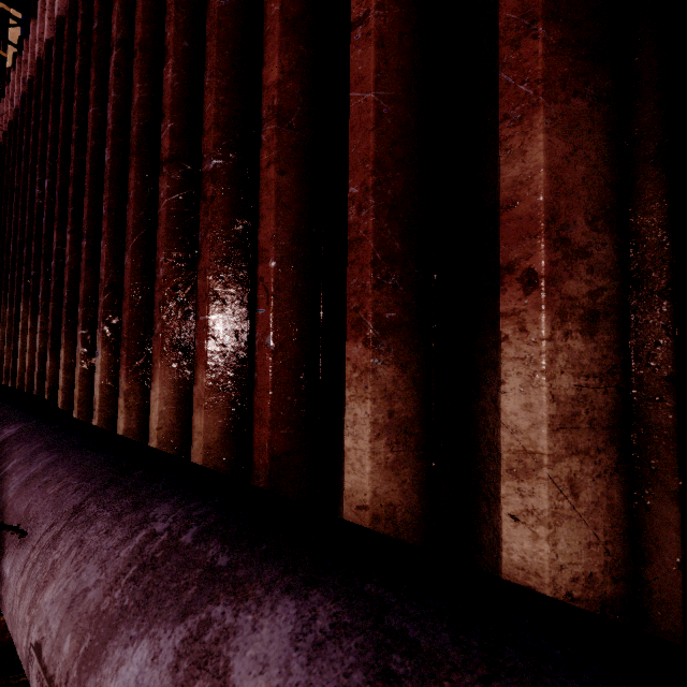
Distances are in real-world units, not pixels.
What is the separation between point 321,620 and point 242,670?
130mm

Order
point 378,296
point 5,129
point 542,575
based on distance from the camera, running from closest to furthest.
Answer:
point 542,575 < point 378,296 < point 5,129

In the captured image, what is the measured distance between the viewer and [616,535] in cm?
81

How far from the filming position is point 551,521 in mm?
802

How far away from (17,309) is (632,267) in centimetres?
666

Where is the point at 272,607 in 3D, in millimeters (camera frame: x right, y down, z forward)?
(-119, 439, 572)

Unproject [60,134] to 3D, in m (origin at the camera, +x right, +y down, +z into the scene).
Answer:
(-3.06, -2.26, 3.71)

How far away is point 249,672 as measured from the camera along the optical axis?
501 millimetres

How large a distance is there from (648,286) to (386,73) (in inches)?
40.9

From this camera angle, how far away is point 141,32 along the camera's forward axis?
8.08 ft

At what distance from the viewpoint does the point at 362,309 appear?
3.78 feet

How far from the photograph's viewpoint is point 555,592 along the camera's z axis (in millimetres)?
795

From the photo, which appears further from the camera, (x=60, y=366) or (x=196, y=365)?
(x=60, y=366)

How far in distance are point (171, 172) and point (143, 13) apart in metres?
1.43

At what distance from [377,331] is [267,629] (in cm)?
80

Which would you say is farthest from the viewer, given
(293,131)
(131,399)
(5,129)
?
(5,129)

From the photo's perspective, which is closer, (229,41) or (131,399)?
(229,41)

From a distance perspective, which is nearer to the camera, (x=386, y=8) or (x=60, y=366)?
(x=386, y=8)

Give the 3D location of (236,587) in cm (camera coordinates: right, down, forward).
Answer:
(-19, 44, 62)

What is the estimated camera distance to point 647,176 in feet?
2.72

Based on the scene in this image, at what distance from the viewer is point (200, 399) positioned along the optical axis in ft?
5.74

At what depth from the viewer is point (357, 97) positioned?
1.21 metres

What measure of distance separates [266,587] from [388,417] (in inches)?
24.3
